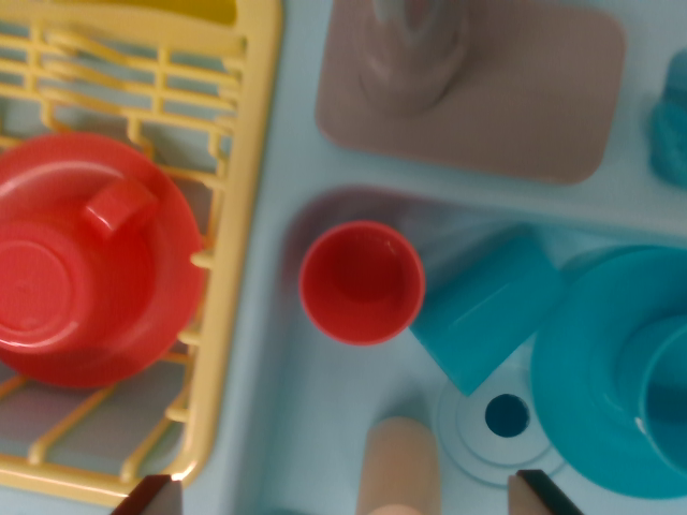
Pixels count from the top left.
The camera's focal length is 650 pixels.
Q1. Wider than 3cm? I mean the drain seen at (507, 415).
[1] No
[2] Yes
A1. [1] No

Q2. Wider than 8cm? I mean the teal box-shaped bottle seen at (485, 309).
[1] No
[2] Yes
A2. [1] No

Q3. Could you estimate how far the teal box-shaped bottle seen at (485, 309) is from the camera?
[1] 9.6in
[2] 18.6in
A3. [1] 9.6in

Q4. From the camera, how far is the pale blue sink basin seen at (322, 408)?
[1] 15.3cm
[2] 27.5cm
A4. [2] 27.5cm

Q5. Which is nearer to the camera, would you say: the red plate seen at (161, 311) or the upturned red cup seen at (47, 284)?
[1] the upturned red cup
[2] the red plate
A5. [1] the upturned red cup

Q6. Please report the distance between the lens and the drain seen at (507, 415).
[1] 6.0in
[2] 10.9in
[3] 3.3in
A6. [2] 10.9in

